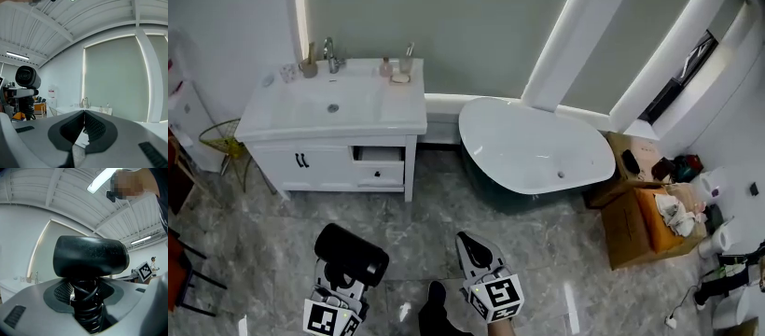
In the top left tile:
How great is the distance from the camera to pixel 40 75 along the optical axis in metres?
3.224

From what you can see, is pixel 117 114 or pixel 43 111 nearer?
pixel 117 114

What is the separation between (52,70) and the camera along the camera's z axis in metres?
2.448

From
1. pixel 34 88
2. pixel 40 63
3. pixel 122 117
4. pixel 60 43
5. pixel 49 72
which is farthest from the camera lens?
pixel 40 63

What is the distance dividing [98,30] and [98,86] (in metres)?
1.549

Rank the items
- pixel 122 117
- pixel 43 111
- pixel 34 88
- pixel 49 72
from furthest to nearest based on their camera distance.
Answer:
pixel 49 72
pixel 43 111
pixel 122 117
pixel 34 88

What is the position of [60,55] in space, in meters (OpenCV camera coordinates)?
(-1.008, -1.260, 2.219)

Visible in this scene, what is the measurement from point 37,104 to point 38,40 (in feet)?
8.443

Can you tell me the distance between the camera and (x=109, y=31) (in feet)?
3.888

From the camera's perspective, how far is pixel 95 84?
4.773 feet

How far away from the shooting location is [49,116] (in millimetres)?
1766

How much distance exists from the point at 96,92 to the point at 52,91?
1.560m

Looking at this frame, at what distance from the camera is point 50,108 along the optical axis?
1.390 meters

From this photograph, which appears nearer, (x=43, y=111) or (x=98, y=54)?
(x=98, y=54)

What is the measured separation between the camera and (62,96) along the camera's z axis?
6.102 feet

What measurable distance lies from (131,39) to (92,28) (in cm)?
113.8

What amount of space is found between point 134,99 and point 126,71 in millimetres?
658

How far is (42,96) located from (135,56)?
4224 mm

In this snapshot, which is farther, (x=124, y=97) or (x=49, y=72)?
(x=49, y=72)

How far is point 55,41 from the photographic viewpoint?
1.730 m

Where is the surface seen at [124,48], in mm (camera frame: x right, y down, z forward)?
(1038, -918, 1141)

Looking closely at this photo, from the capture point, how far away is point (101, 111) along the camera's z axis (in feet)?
3.574

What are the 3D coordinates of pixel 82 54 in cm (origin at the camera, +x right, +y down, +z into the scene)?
(-3.6, -91.6, 164.9)
